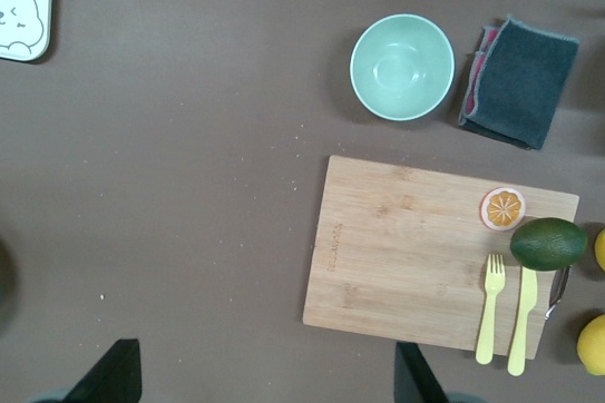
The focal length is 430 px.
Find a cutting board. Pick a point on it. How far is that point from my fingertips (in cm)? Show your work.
Where the fingertips would meet: at (271, 352), depth ≈ 16.4 cm
Cutting board: at (405, 243), depth ≈ 57.4 cm
Ahead = object depth − fingertip depth = 57.4 − 16.4 = 41.0 cm
Right of the fingertips ≈ 15.0 cm
Down from the fingertips ≈ 0.4 cm
Total distance = √(ahead² + right² + down²) = √(41.0² + 15.0² + 0.4²) = 43.7 cm
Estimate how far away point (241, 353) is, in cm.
62.8
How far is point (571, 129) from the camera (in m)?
0.554
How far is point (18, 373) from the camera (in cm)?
65.0
